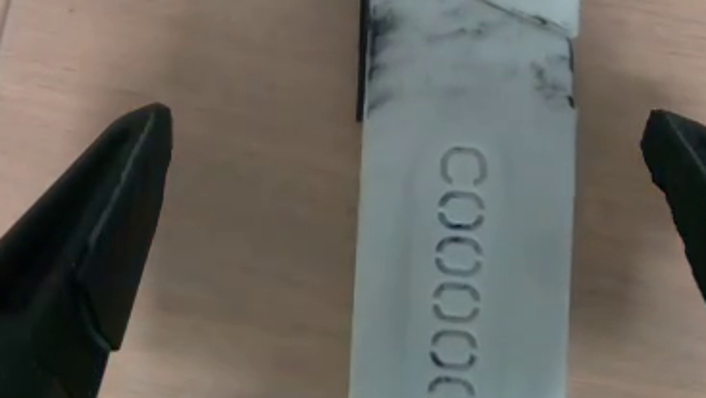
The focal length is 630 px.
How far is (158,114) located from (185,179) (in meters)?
0.029

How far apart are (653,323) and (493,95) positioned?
65 millimetres

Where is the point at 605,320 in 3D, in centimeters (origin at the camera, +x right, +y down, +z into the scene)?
(5.6, 2.7, 14.1)

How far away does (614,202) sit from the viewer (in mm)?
140

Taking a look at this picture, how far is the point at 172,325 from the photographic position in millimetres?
142

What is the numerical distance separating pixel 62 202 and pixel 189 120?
53 mm

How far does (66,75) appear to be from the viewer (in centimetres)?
14.2

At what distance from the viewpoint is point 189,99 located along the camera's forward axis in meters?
0.142

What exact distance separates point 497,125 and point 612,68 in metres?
0.038

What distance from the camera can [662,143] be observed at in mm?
119

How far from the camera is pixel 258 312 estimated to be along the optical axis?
0.465 feet

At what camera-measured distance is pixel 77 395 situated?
8.7 cm

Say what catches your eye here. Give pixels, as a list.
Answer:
- speckled blade [462, 277]

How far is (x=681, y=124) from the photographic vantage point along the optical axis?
114mm

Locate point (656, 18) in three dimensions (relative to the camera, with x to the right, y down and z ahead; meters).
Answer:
(0.070, -0.042, 0.139)
